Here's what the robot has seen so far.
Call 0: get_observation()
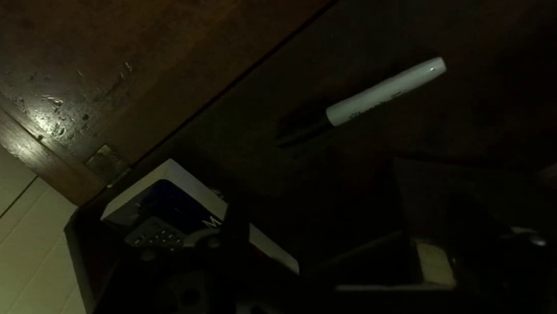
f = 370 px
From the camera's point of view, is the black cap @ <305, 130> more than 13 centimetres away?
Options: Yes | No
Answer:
Yes
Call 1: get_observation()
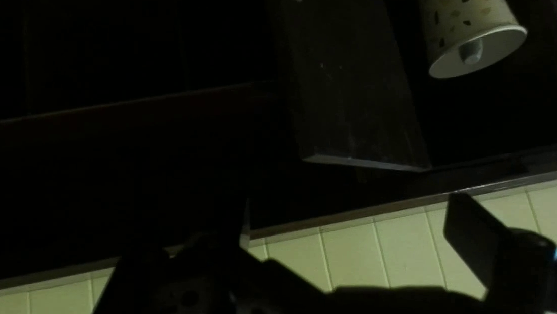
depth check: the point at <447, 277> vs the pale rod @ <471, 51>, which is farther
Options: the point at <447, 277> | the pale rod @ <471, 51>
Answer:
the point at <447, 277>
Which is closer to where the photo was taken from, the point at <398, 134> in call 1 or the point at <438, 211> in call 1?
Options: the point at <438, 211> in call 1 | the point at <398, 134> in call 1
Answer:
the point at <398, 134> in call 1
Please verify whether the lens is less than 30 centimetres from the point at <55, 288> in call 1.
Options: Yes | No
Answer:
No
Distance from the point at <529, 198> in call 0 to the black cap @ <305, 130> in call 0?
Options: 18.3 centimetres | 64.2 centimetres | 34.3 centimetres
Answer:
18.3 centimetres
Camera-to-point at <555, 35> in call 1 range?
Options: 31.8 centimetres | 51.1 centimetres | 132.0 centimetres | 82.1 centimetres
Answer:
31.8 centimetres
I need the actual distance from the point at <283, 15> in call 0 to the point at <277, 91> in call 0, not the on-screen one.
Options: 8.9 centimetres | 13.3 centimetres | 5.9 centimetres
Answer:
5.9 centimetres
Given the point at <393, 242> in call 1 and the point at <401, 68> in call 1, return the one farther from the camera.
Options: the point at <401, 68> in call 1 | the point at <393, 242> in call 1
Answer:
the point at <393, 242> in call 1
